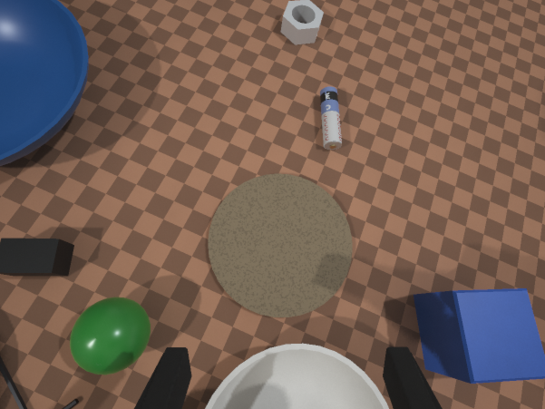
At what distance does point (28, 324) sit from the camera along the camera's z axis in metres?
0.199

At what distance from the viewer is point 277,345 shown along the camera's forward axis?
207 millimetres

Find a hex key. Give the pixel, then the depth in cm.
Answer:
[15,390], 18.6 cm

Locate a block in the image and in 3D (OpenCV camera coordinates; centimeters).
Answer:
(481,335), at (11.4, 7.2, 17.4)

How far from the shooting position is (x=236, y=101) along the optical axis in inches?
10.28

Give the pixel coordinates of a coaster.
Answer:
(280, 245)

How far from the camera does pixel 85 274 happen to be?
0.210 m

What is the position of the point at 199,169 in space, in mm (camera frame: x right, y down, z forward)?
(-54, -26, 240)

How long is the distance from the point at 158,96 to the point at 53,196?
0.343 feet

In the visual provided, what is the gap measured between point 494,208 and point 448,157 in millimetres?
53

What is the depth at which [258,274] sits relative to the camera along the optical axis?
0.216 meters

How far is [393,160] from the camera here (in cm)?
25.7

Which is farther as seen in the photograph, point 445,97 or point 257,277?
point 445,97

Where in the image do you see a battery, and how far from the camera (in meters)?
(330, 118), 0.248 meters

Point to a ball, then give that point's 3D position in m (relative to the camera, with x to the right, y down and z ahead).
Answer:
(110, 335), at (-0.082, 0.066, 0.165)

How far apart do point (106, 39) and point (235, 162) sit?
6.05 inches

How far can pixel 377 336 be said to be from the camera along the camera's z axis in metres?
0.214

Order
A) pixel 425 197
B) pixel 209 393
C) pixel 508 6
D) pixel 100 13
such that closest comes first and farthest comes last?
pixel 209 393 < pixel 425 197 < pixel 100 13 < pixel 508 6

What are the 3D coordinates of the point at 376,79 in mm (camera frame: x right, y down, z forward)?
(92, -111, 282)

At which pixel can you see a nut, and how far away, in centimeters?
[304, 15], 28.8 centimeters

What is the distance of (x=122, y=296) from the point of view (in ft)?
0.683

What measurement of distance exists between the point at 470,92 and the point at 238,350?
0.953ft

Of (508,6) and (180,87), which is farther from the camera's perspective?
(508,6)
